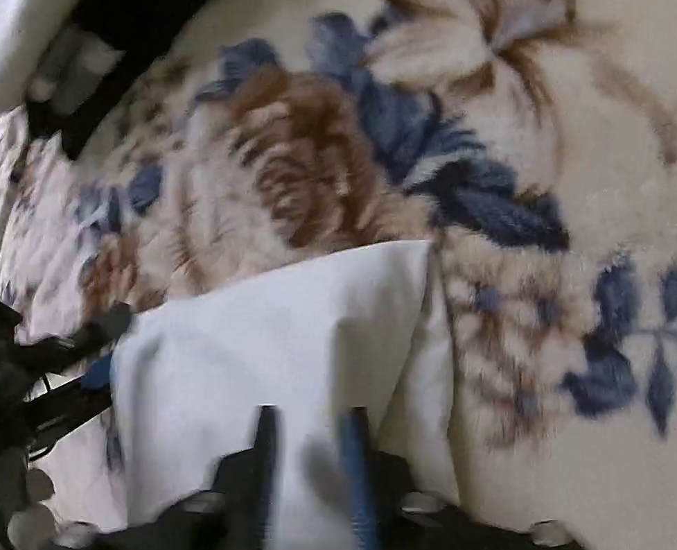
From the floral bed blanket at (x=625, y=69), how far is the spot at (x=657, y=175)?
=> 4.3 centimeters
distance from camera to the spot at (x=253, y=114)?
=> 23.6 centimeters
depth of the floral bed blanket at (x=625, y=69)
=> 12.4 centimeters
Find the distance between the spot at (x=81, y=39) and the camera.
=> 27.4 centimeters
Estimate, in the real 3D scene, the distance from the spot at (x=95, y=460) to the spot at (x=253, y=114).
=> 31.7 centimeters
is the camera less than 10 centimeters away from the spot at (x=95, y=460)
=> nope
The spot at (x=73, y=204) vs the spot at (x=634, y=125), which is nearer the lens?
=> the spot at (x=634, y=125)
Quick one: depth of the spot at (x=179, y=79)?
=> 28.5 centimeters
